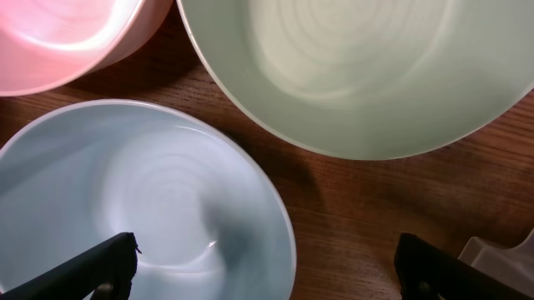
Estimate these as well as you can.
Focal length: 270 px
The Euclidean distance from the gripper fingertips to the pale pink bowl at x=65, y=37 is 132 mm.
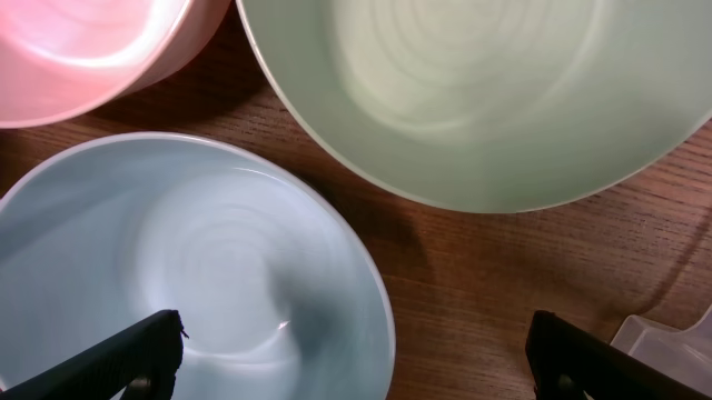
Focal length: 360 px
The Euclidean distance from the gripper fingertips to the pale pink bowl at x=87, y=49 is 132 mm.
